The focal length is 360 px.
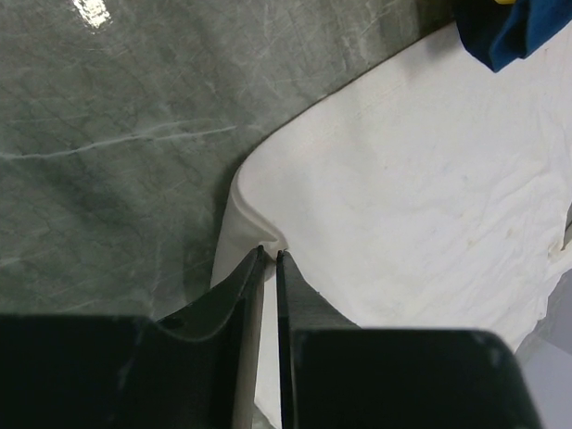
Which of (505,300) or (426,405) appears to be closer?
(426,405)

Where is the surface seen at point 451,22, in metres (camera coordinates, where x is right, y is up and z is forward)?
(0.101, 0.117, 0.220)

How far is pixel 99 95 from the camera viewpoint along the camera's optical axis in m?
0.128

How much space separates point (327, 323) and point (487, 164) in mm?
300

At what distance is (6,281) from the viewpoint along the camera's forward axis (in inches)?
5.27

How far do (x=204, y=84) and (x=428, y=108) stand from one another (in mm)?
158

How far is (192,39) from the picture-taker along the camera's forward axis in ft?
0.454

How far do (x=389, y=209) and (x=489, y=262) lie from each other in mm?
235

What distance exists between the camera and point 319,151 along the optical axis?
0.197 m

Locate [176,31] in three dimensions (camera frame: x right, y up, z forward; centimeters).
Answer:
(-4.1, 6.8, 13.4)

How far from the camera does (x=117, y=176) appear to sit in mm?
142

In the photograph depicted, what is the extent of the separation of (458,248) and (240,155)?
26.9 centimetres

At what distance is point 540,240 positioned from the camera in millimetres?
499

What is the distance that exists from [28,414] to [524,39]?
0.200 meters

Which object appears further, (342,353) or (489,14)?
(489,14)

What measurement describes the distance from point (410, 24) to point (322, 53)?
6.4 centimetres

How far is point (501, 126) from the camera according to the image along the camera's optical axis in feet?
1.000

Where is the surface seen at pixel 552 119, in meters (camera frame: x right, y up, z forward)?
(0.268, 0.096, 0.362)

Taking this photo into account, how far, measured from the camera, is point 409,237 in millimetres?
289

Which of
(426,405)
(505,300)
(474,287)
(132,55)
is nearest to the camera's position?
(426,405)

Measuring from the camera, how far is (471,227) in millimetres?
351

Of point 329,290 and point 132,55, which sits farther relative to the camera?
point 329,290

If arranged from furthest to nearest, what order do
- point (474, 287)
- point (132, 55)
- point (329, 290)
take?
point (474, 287)
point (329, 290)
point (132, 55)
